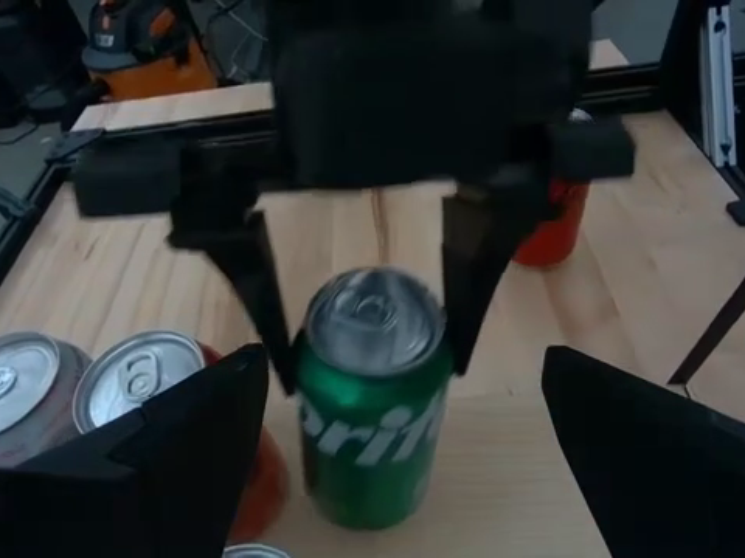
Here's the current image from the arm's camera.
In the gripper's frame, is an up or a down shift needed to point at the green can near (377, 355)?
down
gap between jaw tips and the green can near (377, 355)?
roughly 7.1 cm
